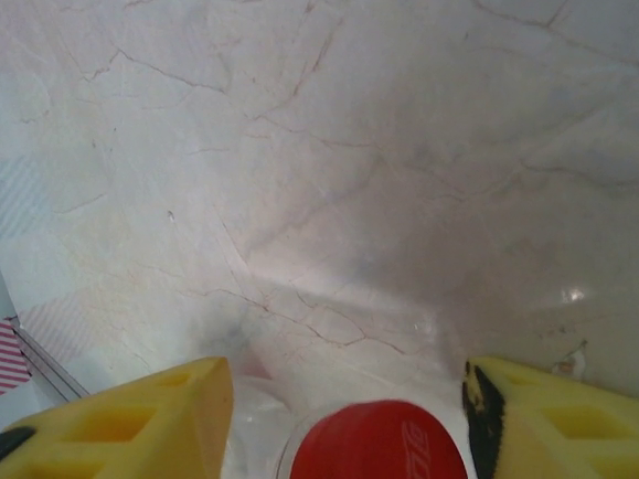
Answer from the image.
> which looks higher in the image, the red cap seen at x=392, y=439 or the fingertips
In the image, the fingertips appear higher than the red cap seen at x=392, y=439.
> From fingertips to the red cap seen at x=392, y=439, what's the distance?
That's about 1.5 centimetres.
